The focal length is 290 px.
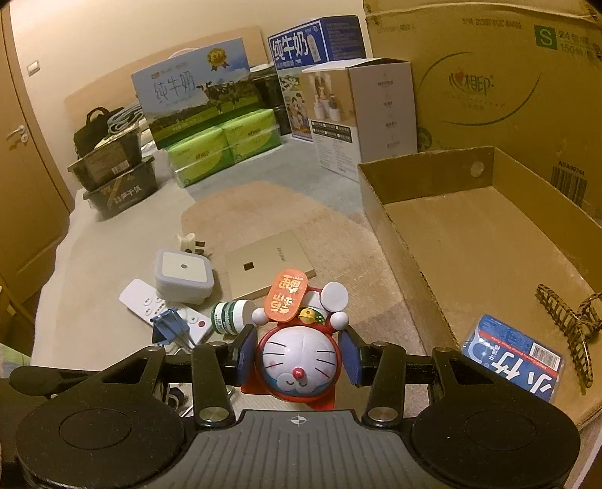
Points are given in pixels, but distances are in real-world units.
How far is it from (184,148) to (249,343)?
55.1 centimetres

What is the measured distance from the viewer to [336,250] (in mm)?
317

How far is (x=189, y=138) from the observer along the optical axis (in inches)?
22.75

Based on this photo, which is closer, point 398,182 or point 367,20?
point 398,182

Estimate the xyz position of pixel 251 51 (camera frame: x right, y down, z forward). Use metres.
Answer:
(-0.324, -1.288, 1.582)

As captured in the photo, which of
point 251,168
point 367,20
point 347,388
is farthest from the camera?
point 251,168

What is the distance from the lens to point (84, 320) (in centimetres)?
31.1

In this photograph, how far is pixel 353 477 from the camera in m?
0.036

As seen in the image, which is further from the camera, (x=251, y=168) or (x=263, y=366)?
(x=251, y=168)

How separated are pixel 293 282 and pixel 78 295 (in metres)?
0.429

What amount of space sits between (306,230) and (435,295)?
181mm

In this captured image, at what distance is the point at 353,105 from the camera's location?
0.357 meters

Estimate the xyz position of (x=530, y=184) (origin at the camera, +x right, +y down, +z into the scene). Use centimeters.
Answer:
(28.2, -7.9, 26.5)

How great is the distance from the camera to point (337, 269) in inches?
11.57

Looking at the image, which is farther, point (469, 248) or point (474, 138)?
point (474, 138)

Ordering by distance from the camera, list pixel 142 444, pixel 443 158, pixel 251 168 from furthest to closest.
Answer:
pixel 251 168 > pixel 443 158 > pixel 142 444

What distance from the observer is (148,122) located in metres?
0.540

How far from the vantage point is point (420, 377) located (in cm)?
8.3

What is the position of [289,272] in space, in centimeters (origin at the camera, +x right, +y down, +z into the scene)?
(-0.6, 1.4, 14.5)

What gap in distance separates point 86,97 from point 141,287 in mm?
1599

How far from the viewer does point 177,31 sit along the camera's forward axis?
1280mm

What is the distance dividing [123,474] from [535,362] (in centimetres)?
21.5

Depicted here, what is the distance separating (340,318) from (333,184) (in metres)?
0.345
